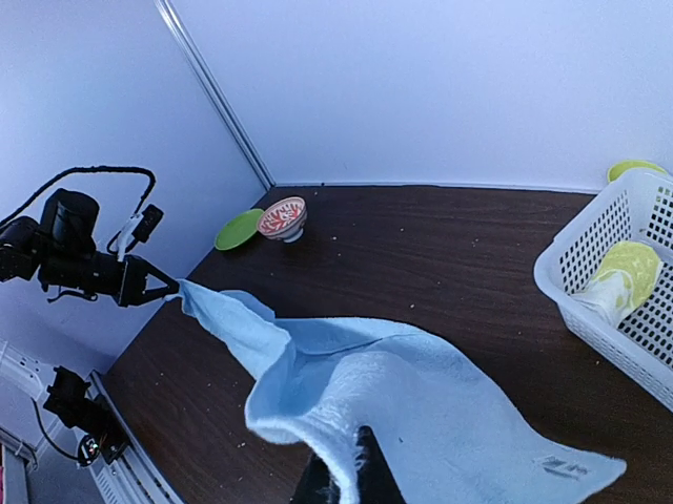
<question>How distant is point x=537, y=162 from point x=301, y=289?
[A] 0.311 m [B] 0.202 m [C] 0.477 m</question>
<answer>[C] 0.477 m</answer>
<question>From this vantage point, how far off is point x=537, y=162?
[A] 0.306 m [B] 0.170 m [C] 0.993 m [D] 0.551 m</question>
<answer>[D] 0.551 m</answer>
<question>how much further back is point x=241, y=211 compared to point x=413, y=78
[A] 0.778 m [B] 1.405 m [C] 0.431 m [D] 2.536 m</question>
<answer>[C] 0.431 m</answer>
